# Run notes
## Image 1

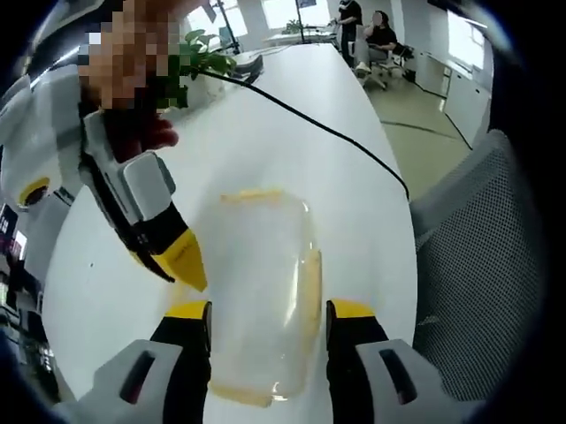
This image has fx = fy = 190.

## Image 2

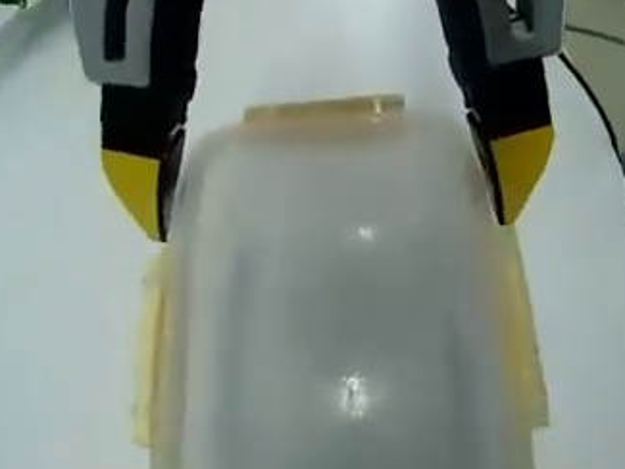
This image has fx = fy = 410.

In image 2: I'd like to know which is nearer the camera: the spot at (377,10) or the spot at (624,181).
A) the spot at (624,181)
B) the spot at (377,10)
A) the spot at (624,181)
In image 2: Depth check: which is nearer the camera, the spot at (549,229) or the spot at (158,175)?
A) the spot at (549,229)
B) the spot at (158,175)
B) the spot at (158,175)
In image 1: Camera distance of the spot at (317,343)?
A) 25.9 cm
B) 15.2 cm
B) 15.2 cm
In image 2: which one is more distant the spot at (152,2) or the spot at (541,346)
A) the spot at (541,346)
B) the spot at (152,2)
A) the spot at (541,346)
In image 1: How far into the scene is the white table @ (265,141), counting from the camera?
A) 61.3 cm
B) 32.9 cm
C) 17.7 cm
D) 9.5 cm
B) 32.9 cm
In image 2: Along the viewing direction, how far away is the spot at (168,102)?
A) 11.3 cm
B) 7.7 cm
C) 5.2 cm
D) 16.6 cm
A) 11.3 cm
